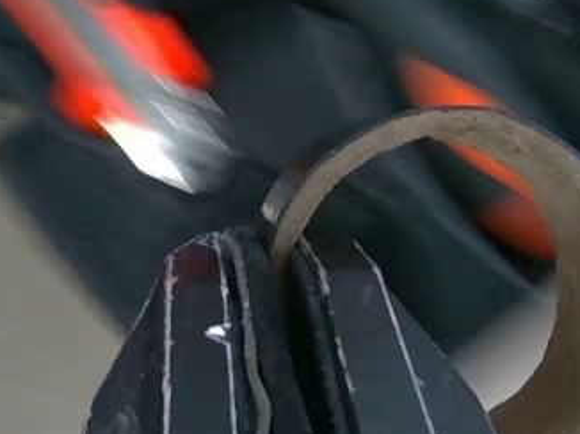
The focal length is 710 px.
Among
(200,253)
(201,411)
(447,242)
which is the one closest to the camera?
(201,411)

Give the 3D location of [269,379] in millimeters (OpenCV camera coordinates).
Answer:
(-2, 15, 68)

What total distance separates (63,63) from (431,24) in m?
0.089

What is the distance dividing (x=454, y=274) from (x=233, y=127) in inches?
2.41

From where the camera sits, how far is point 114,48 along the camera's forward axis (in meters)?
0.162

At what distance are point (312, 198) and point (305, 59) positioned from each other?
0.305 ft

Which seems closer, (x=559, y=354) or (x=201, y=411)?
(x=201, y=411)

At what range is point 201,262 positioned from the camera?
78mm

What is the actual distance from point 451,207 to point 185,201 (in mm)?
60

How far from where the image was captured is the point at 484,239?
14.4 cm

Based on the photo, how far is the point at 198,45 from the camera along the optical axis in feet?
0.559

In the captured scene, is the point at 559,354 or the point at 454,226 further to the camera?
the point at 454,226

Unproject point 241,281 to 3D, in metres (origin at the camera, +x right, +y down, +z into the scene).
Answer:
(-0.005, 0.007, 0.077)

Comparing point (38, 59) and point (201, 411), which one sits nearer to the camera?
point (201, 411)

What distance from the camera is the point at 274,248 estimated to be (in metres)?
0.084

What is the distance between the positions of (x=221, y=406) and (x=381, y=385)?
0.015 meters

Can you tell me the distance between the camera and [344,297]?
2.92 inches

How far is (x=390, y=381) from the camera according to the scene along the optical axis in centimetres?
6.6

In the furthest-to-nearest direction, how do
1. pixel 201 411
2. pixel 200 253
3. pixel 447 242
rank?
pixel 447 242, pixel 200 253, pixel 201 411

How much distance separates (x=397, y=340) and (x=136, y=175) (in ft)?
0.363

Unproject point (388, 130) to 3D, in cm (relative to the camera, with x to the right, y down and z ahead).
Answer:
(1.2, -1.1, 8.9)

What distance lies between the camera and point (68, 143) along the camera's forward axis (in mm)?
167

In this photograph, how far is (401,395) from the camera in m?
0.065
